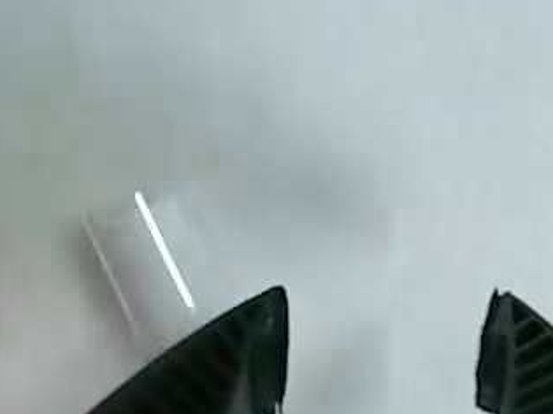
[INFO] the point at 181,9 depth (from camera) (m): 0.187
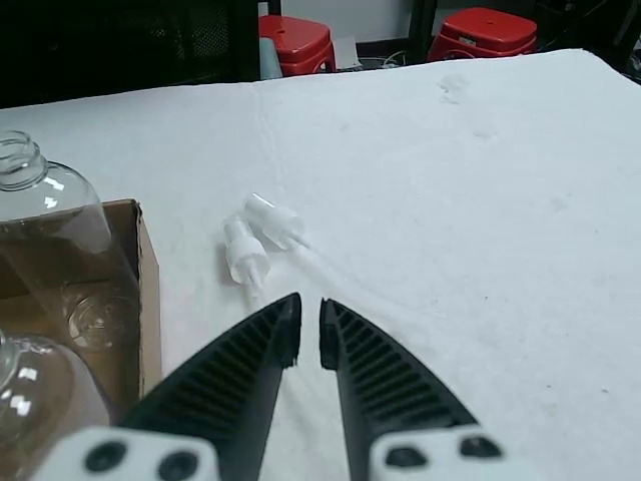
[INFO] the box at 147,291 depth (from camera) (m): 0.234
